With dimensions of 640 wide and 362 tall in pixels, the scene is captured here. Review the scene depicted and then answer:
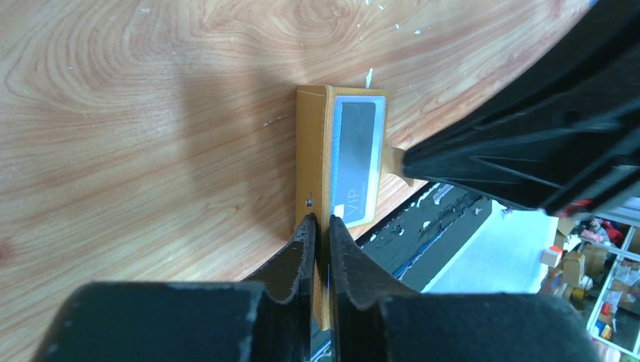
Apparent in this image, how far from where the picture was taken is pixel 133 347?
0.030 m

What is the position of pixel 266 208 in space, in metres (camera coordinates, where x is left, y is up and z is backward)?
(0.032, -0.017, -0.197)

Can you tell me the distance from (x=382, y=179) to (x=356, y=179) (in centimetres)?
5.0

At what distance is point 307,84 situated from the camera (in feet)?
0.614

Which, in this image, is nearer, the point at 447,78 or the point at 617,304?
the point at 447,78

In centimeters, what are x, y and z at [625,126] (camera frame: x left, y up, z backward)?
(-12.5, 2.2, -13.0)

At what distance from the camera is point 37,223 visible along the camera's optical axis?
0.127m

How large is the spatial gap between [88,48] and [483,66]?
338 millimetres

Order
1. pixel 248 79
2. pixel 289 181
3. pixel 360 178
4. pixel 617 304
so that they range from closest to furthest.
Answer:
pixel 248 79 < pixel 289 181 < pixel 360 178 < pixel 617 304

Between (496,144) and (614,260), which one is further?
(614,260)

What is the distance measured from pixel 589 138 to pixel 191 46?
18.5cm

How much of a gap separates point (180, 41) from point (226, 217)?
0.295 feet

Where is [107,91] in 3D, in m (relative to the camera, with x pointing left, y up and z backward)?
(0.085, 0.036, -0.131)

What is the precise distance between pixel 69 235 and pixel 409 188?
246mm

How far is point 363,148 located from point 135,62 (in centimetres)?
13.5

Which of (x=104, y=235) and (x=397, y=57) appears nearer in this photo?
(x=104, y=235)

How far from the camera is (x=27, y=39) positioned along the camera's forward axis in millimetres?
113

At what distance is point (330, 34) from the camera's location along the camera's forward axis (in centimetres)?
19.6

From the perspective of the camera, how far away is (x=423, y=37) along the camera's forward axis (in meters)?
0.255

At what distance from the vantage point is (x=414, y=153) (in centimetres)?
18.2

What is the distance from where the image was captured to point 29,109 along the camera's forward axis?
0.118m

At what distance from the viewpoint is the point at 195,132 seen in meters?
0.158

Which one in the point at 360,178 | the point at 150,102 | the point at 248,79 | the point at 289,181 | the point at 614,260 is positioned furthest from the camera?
the point at 614,260
